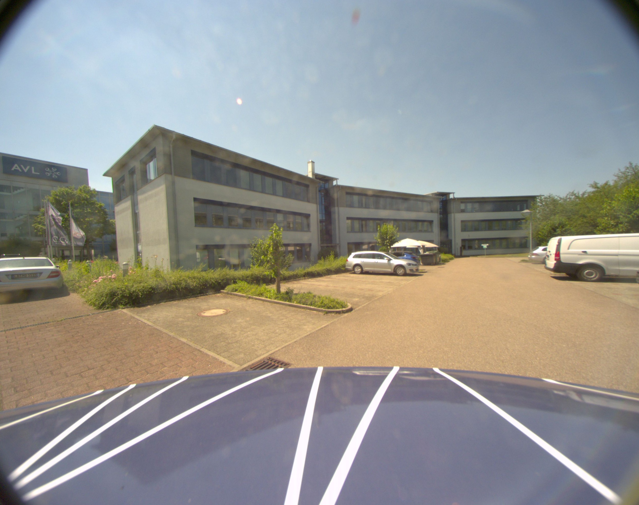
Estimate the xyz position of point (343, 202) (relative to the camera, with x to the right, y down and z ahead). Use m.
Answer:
(2.84, -6.56, 28.11)

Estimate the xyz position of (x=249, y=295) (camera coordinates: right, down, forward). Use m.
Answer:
(-2.45, 1.38, 7.68)

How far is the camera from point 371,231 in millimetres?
30857

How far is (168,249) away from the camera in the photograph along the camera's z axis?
1393cm

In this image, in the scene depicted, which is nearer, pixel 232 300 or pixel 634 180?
pixel 232 300

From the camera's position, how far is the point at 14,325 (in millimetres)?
5292

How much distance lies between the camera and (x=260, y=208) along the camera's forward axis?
63.5ft

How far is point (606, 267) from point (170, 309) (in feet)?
51.0

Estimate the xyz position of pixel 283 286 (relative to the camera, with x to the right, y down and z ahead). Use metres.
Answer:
(-1.73, 1.48, 10.54)

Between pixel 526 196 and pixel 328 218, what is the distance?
3560 centimetres

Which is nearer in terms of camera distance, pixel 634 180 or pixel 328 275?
pixel 328 275

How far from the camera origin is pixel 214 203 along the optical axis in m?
16.2

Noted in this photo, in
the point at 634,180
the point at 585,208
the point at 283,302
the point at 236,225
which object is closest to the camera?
the point at 283,302

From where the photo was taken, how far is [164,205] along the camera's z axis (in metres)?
13.9

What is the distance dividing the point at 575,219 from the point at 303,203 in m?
29.4

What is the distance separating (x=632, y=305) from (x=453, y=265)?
16.4m

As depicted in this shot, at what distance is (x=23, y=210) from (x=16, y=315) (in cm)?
4077

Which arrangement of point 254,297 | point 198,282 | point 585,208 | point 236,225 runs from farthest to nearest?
point 585,208 > point 236,225 > point 198,282 > point 254,297

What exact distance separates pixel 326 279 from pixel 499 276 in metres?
9.56

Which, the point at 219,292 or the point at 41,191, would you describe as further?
the point at 41,191

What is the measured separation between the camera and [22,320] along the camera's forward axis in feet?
18.6

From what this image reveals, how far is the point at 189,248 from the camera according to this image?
14.8 m

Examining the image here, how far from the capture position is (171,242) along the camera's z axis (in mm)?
14060
